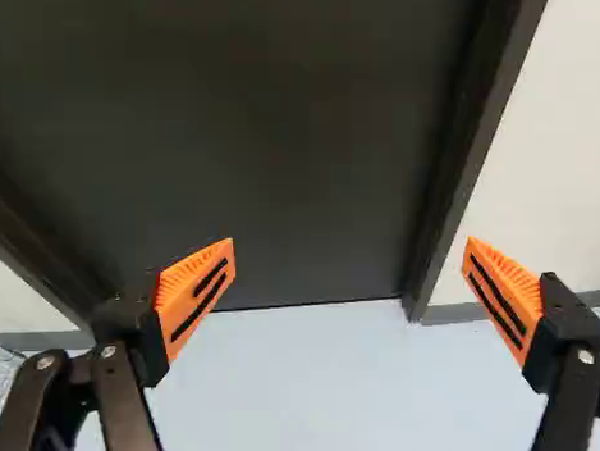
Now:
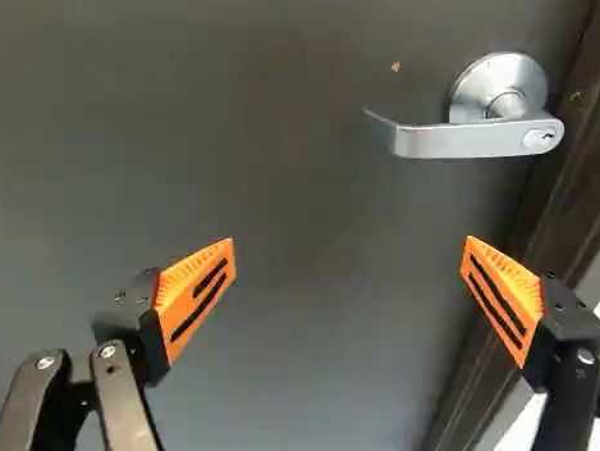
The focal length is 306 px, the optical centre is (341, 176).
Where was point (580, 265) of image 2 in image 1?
[507, 33]
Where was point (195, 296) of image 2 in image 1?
on the gripper
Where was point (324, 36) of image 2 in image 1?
out of view
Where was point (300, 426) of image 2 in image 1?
[317, 228]
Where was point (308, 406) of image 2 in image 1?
[324, 207]
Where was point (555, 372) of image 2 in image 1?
on the gripper
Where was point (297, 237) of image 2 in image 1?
[320, 33]
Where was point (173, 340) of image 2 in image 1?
on the gripper
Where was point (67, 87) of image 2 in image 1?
out of view
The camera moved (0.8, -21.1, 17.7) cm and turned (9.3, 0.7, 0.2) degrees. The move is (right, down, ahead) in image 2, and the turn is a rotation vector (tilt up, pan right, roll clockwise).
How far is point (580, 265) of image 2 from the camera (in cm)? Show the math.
Same point in image 1: (507, 33)
Lens distortion: small
With the camera's turn undone = (507, 33) rotated by (-9.3, -0.7, -0.2) degrees = (492, 90)
Parallax in y = 90 - 265 = -175 px
Pixels from centre = 90 - 176 = -86 px
Depth = (focal length * move down - pixels from centre * move ahead) / parallax = (306 * (-21.1) - (-86) * 17.7) / (-175) = (-6456.6 - (-1522.2)) / (-175) = -4934.4 / (-175) = 28.2 cm
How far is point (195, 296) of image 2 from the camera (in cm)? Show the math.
Same point in image 1: it moves with the camera, so can't triangulate
Estimated depth ≈ 14.5 cm
